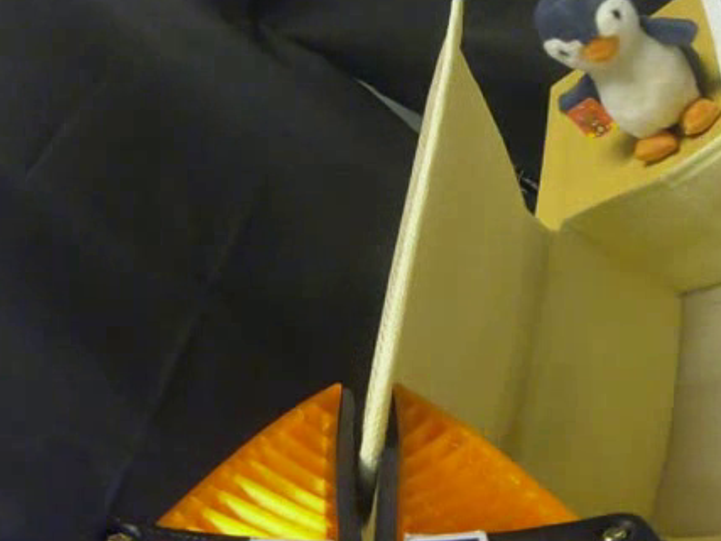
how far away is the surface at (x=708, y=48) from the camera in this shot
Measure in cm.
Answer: 50.8 cm
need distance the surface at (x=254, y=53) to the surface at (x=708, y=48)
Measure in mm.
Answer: 807 mm
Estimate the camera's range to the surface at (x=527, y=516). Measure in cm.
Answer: 8.8 cm
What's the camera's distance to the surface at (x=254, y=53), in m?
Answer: 0.980 m
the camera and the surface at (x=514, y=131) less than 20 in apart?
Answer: no
